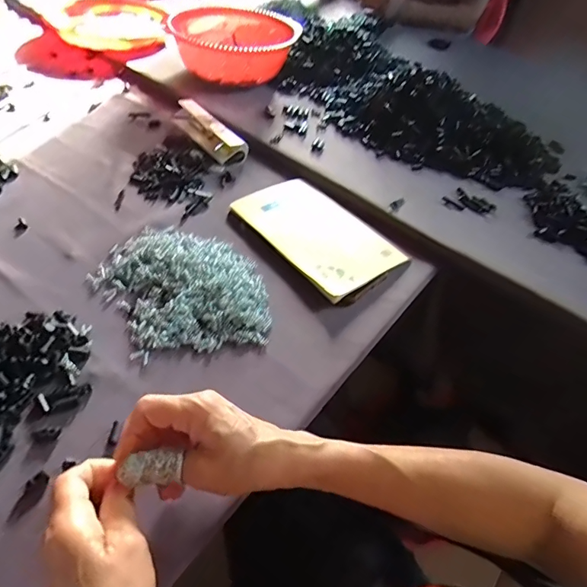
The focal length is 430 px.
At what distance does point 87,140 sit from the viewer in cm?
67.0

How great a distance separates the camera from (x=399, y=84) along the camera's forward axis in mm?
768

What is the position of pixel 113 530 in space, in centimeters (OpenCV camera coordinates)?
(-10.9, 14.3, 26.9)

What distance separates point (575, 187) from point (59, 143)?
83.2 centimetres

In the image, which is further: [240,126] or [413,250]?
[240,126]

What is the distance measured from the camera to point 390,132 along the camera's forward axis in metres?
0.721

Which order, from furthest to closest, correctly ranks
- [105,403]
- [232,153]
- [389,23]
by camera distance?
[389,23] → [232,153] → [105,403]

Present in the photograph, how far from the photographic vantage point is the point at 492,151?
2.322 feet

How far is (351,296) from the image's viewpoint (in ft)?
1.644

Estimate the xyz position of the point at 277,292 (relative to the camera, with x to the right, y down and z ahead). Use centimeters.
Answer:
(-1.8, -0.1, 49.9)

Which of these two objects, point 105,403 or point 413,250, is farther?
point 413,250

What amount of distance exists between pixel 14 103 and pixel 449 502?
843mm

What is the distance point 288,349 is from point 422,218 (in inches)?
11.32

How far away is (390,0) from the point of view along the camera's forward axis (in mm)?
1142

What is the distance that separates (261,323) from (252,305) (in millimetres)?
23

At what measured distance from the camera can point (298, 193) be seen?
0.627m

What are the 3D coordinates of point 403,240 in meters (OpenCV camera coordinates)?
(0.150, -0.073, 0.587)

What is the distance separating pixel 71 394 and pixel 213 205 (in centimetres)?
30.6

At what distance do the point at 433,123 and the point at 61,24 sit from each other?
797 millimetres

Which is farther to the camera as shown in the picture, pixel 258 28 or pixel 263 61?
pixel 258 28

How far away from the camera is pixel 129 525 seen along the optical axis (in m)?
0.272

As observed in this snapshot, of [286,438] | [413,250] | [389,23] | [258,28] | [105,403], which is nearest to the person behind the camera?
[286,438]

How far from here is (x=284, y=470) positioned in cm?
30.0
